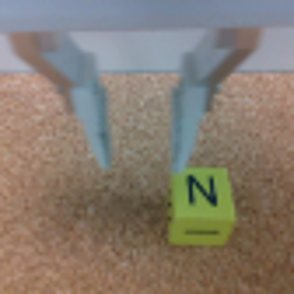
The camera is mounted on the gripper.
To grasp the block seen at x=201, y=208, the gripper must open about 1.4 inches.
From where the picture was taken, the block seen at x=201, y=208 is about 8.2 inches away.
